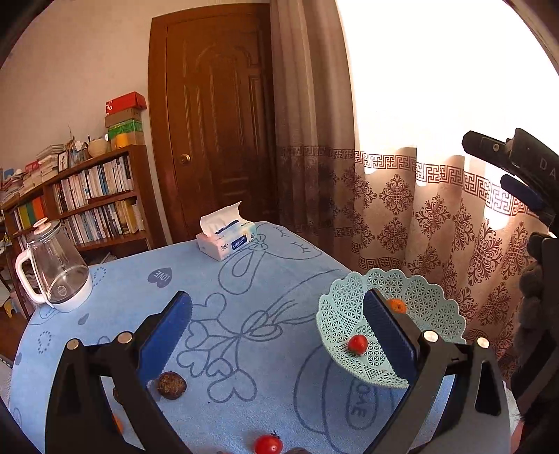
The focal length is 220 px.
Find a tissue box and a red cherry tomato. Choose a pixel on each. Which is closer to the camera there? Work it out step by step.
Tissue box: at (226, 238), depth ≈ 47.8 cm
Red cherry tomato: at (357, 344), depth ≈ 22.9 cm
Comparison: 22.9 < 47.8
Closer to the camera: red cherry tomato
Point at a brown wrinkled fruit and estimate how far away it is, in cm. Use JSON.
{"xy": [171, 385], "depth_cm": 18.5}
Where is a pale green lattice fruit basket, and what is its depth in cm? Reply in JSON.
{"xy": [342, 314], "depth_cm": 28.9}
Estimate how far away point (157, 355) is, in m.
0.07
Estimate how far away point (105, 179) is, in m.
0.96
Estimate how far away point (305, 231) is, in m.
1.12
